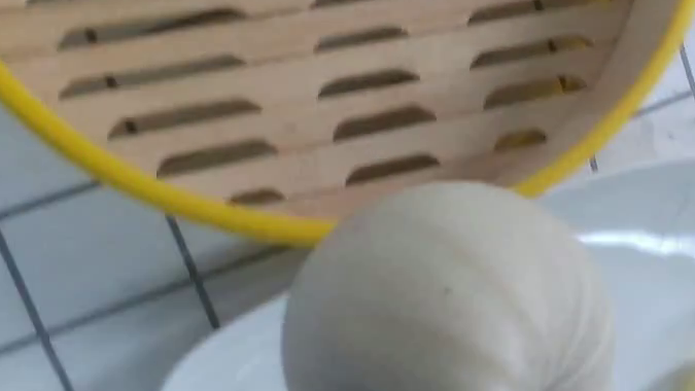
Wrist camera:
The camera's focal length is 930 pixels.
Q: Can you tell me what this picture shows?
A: A smooth, round, pale beige object sits by a glossy white dish, next to a slatted wooden steamer-like container with a yellow rim, on a white tiled surface with dark lines.
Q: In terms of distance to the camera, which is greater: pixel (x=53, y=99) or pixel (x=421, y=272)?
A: pixel (x=53, y=99)
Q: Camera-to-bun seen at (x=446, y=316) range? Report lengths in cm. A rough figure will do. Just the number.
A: 11
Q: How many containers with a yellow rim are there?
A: There is one.
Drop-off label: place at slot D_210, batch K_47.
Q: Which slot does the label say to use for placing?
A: Slot D_210.
